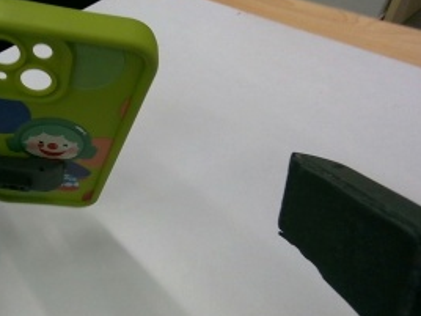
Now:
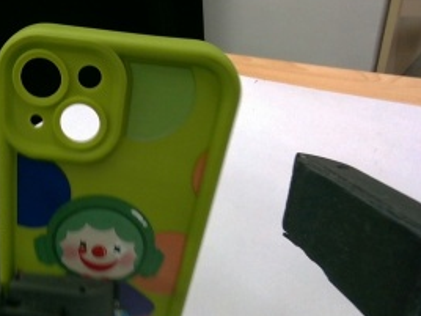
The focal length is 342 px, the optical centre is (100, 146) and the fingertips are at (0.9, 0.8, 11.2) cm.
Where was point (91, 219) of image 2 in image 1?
[47, 130]
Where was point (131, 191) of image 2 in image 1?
[75, 116]
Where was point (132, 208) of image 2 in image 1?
[76, 125]
